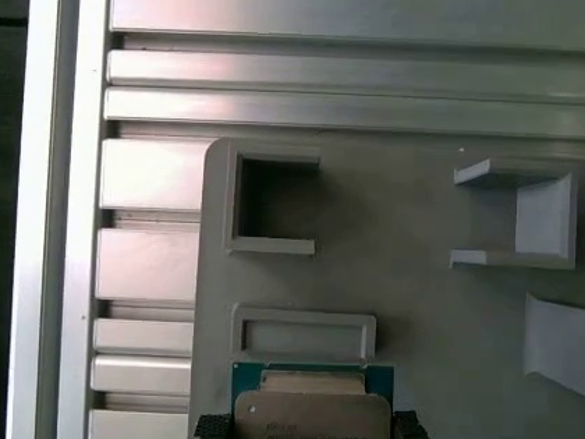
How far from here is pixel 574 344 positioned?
204 mm

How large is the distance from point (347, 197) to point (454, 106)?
0.064 m

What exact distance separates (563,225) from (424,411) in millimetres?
96

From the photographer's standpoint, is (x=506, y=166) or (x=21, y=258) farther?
(x=21, y=258)

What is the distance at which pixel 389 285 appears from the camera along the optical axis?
0.776 ft

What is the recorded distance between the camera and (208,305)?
234 mm

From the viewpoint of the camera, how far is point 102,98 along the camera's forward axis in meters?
0.245

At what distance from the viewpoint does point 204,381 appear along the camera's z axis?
9.17 inches

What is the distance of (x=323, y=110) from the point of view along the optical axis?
24.6 cm

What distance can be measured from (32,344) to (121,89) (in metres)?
0.120

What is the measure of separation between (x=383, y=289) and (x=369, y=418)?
9.2 centimetres

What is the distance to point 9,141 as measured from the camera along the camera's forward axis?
1093 millimetres

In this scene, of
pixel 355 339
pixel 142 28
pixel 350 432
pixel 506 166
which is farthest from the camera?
pixel 142 28

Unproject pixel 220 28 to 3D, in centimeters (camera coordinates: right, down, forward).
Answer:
(-3.2, -8.5, 24.6)

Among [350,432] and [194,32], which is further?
[194,32]

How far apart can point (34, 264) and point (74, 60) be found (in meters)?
0.093

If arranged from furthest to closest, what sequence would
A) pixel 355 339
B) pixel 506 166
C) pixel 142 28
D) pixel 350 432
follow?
pixel 142 28
pixel 355 339
pixel 506 166
pixel 350 432

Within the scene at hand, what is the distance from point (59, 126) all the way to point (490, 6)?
201 millimetres

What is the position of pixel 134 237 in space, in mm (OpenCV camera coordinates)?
(-70, 8, 243)

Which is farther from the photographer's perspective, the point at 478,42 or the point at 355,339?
the point at 478,42

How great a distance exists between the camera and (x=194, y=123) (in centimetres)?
24.6

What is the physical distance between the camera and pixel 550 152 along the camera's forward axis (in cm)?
24.8

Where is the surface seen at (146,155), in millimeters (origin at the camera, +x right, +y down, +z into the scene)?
(-65, -28, 244)
